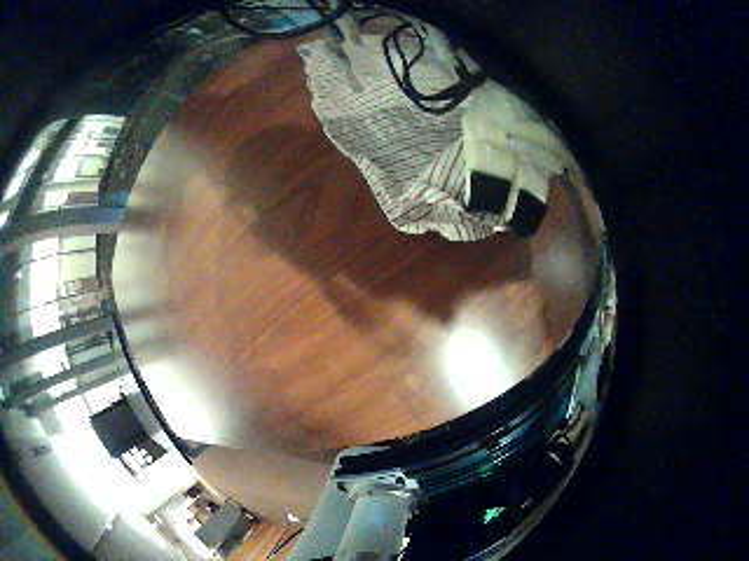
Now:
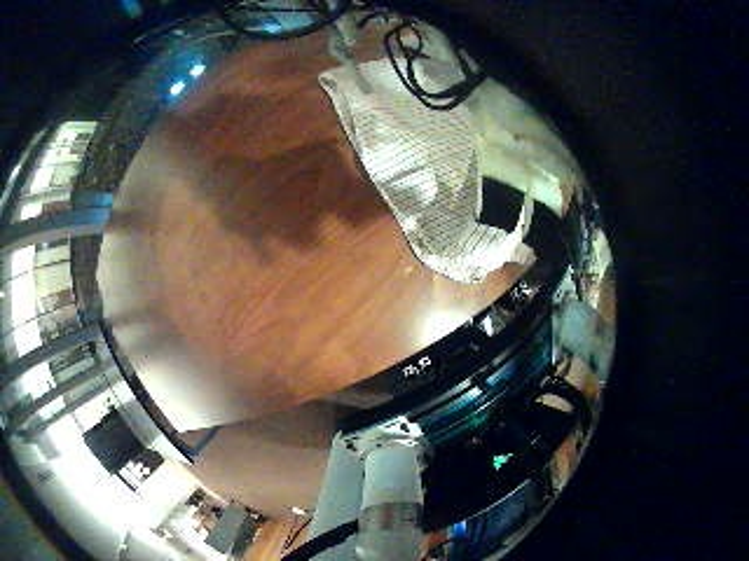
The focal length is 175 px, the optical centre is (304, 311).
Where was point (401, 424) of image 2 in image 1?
[397, 477]
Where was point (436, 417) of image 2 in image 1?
[435, 474]
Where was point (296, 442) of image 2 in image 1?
[298, 454]
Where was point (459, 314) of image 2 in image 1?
[485, 392]
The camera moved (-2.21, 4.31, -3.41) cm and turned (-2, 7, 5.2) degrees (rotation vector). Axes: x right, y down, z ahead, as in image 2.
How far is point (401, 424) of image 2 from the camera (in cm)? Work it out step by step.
Match in image 1: (397, 477)
Lens distortion: too large to triangulate
Estimated depth ≈ 23.0 cm
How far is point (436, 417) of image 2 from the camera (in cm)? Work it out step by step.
Match in image 1: (435, 474)
Lens distortion: too large to triangulate
Estimated depth ≈ 21.9 cm
